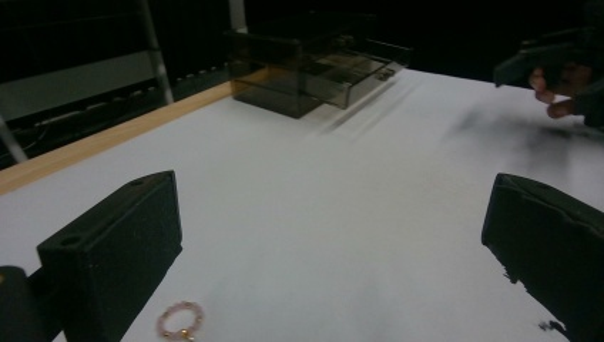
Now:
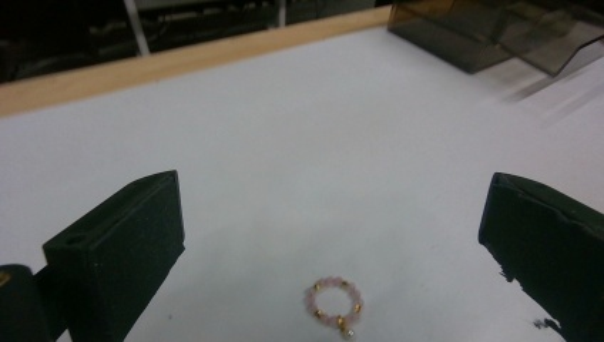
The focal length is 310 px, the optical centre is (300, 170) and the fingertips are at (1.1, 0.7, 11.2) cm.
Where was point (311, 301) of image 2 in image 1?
[160, 326]
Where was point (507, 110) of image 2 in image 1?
[326, 138]
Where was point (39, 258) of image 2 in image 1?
out of view
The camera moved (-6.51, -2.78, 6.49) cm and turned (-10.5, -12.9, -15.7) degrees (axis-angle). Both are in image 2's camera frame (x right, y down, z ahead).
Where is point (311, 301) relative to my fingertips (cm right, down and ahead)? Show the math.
Same point in image 1: (160, 326)
Lens distortion: small
With the camera's turn undone = (160, 326) rotated by (10.5, 12.9, 15.7) degrees = (218, 223)
Disparity in x = 218 - 311 = -93 px
Pixels from centre = 218 - 300 = -82 px
Depth = (focal length × move right - pixels from centre × move ahead) / disparity = (310 × (-6.51) - (-82) × 6.49) / (-93) = (-2018.1 - (-532.18)) / (-93) = -1485.92 / (-93) = 16.0 cm
Right of the camera = (x - centre x) × depth / focal length = (311 - 300) × 16.0 / 310 = 0.6 cm
Down from the camera = (y - centre y) × depth / focal length = (301 - 170) × 16.0 / 310 = 6.8 cm
Offset = (right, down, depth) - fingertips = (0.6, 6.8, 16.0) - (1.1, 0.7, 11.2) = (-0.5, 6.1, 4.8) cm
Is that point where the fingertips would close? no
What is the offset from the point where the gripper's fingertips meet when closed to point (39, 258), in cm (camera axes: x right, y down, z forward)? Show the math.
Same point in image 1: out of view, so can't triangulate
Depth ≈ 16.5 cm
Right of the camera ≈ -14.1 cm
Down from the camera ≈ 4.8 cm
Offset = (right, down, depth) - fingertips = (-14.1, 4.8, 16.5) - (1.1, 0.7, 11.2) = (-15.2, 4.1, 5.3) cm
Is that point where the fingertips would close? no
